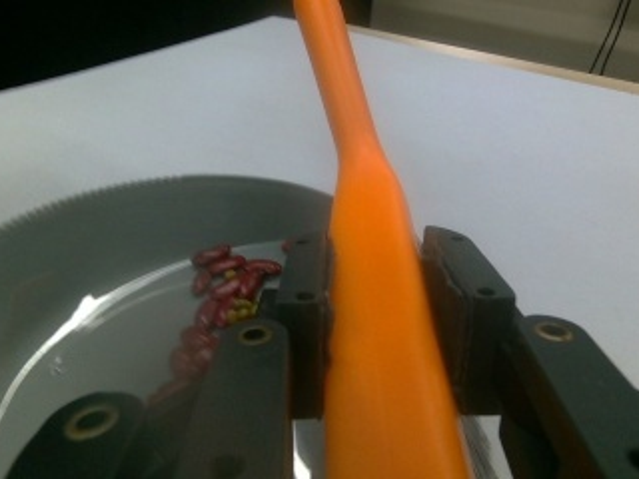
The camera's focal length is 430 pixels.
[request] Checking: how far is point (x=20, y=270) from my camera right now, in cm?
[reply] Point (x=20, y=270) sits about 15.9 cm away.
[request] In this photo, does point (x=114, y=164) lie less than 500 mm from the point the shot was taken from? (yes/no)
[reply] Yes
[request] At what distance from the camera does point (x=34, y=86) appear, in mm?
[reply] Roughly 358 mm from the viewpoint.
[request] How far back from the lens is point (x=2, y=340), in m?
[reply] Approximately 0.154 m.
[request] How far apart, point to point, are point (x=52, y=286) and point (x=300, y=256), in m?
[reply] I'd say 0.121 m.
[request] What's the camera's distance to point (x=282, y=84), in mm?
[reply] That's 354 mm.
